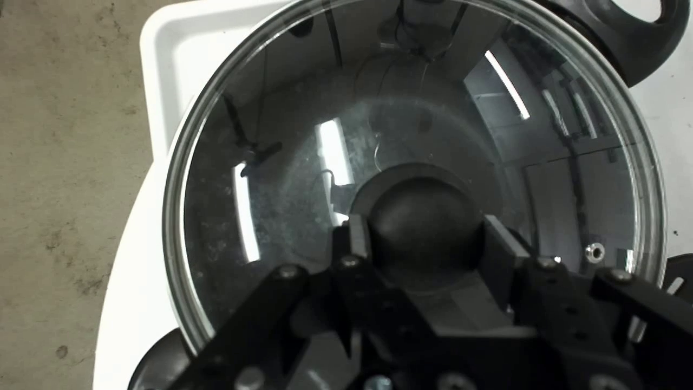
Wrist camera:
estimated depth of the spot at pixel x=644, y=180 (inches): 7.6
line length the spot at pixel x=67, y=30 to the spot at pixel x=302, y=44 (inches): 49.1
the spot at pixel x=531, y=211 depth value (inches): 8.1
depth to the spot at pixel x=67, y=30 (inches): 44.0
